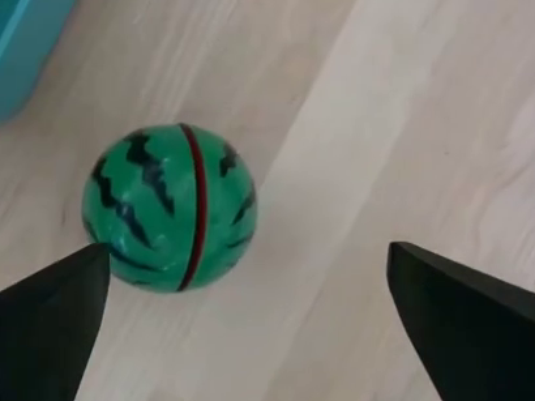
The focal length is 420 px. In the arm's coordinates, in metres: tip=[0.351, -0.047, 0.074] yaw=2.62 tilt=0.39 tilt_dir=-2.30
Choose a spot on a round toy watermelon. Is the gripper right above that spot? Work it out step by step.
Round toy watermelon: at (170, 207)
Going straight down, the gripper lands at: (232, 246)
Offset right in the image ~ -0.020 m
Offset up in the image ~ 0.014 m
Image right, in the arm's axes = (cos(yaw), sin(yaw)) = (cos(2.62), sin(2.62)) = (-0.867, 0.498)
Image up, in the arm's axes = (-sin(yaw), cos(yaw)) = (-0.498, -0.867)
Move = offset right * image right + offset up * image up = -0.020 * (-0.867, 0.498) + 0.014 * (-0.498, -0.867) = (0.010, -0.022) m
New position = tip + move = (0.351, -0.047) + (0.010, -0.022) = (0.361, -0.069) m
Distance to move = sqrt(0.010**2 + (-0.022)**2) = 0.024 m
Lined up (within 0.02 m)? 0.024 >= 0.02, so no
